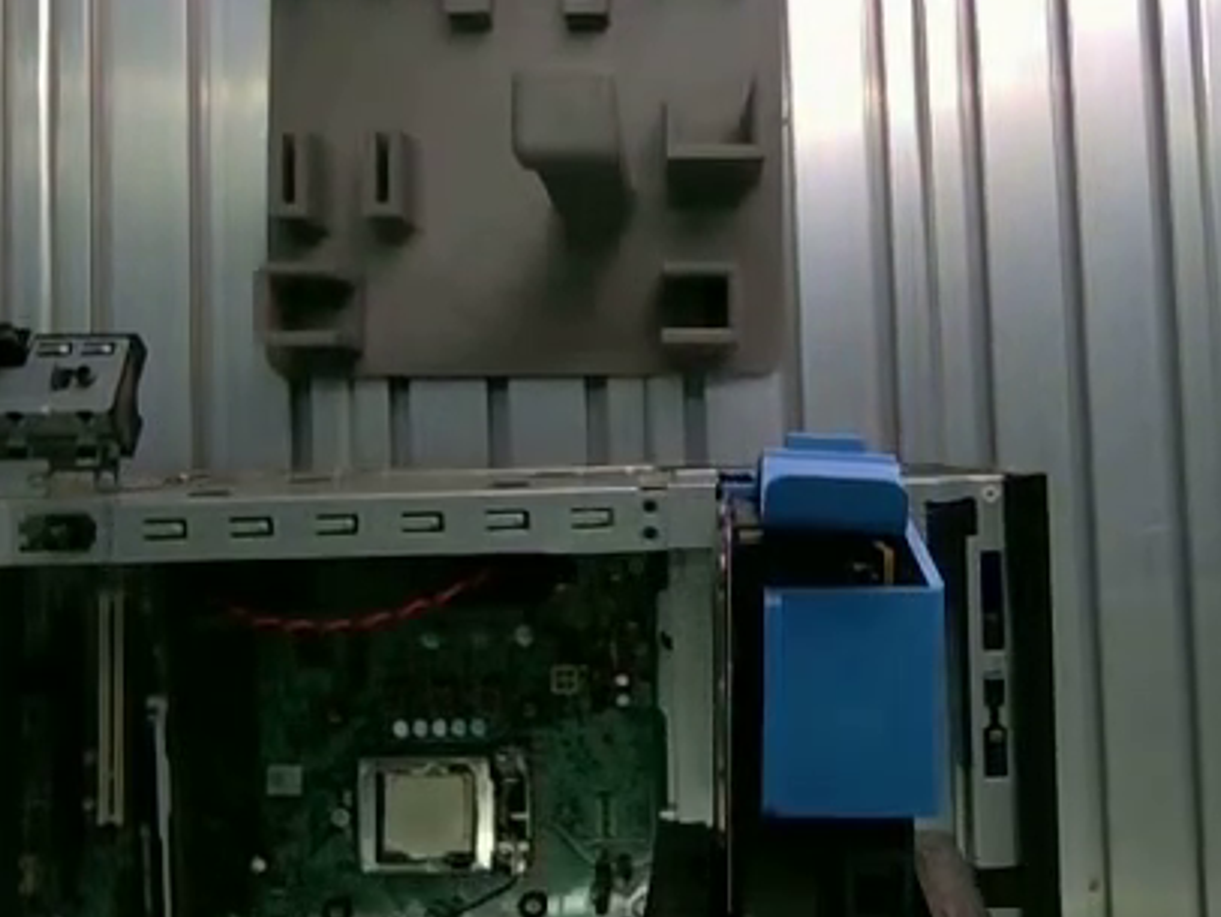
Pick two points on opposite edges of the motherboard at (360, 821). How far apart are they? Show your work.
Actual size ≈ 24.1 cm
Opposite edges: (18, 827), (656, 816)
Apparent size = √((656 − 18)² + (827 − 816)²) = 638 px
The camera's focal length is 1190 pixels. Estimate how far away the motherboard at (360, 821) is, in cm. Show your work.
Depth = focal length × actual size / apparent size = 1190 × 24.1 / 638 = 45.0 cm
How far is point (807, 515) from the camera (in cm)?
13.5
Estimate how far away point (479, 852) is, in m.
0.451
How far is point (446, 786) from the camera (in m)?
0.450
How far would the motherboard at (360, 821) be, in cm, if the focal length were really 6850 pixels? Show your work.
Depth = focal length × actual size / apparent size = 6850 × 24.1 / 638 = 258.8 cm
